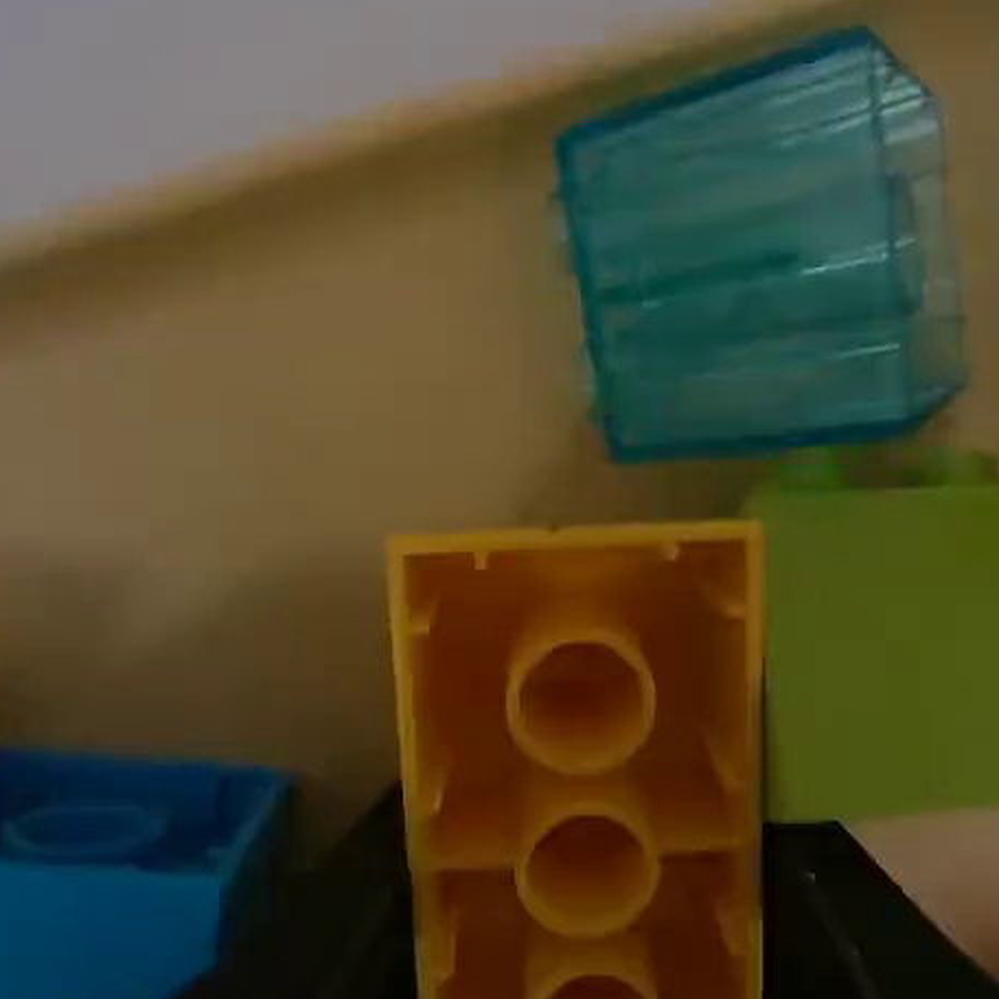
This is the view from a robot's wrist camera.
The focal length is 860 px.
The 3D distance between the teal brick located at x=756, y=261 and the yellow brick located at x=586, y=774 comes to 4.9 centimetres.
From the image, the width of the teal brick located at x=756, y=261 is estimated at 3.8 centimetres.
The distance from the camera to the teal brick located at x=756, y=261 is 8.0 centimetres.
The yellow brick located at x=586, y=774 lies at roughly 7.3 centimetres from the camera.
